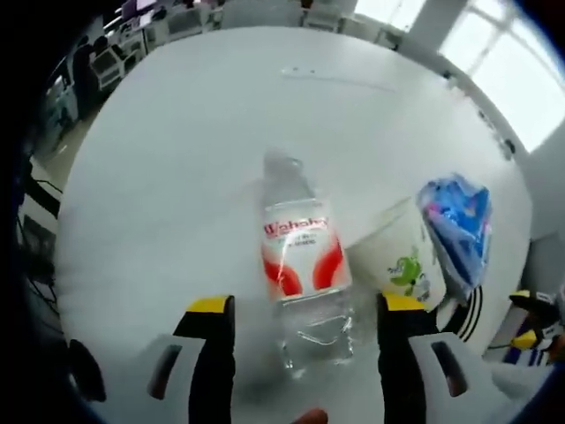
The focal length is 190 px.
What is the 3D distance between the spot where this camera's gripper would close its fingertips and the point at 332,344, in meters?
0.064

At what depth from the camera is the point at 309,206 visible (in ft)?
0.362

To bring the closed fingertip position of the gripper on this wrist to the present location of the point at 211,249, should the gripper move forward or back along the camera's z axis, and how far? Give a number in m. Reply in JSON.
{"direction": "forward", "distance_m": 0.020}

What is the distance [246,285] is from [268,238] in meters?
0.062

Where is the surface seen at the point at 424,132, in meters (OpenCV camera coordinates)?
(0.244, -0.168, 0.282)

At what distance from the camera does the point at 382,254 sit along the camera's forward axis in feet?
0.353

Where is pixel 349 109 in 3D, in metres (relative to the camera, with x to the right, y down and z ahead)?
(0.076, -0.167, 0.251)

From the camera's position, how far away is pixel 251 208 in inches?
6.48

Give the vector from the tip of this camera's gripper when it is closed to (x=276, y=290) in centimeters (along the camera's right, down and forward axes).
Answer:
(-1.0, -1.3, -3.3)

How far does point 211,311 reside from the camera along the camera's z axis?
78 mm

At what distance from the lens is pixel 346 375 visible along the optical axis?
0.120m

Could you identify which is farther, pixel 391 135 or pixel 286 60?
pixel 286 60

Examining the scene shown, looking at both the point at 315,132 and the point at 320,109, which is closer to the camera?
the point at 315,132

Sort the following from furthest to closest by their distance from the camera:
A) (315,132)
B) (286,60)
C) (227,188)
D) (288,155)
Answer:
(286,60) > (315,132) > (288,155) > (227,188)

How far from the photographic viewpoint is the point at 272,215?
0.351ft

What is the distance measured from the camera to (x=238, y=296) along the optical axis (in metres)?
0.135

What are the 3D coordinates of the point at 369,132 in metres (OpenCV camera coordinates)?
(0.100, -0.123, 0.238)

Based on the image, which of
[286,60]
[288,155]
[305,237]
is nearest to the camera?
[305,237]

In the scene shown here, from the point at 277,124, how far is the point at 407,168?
184 mm

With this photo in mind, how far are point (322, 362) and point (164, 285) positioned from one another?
0.151 meters

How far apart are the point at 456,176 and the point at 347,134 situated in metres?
0.208

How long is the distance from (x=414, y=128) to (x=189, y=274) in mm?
402

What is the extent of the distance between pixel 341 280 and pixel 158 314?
15.6 centimetres

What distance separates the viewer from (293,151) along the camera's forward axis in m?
0.198

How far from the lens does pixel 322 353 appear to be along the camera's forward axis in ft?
0.415

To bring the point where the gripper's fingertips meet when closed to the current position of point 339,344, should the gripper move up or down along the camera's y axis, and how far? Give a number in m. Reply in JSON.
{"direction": "down", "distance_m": 0.059}

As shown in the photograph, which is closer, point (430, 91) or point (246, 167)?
point (246, 167)
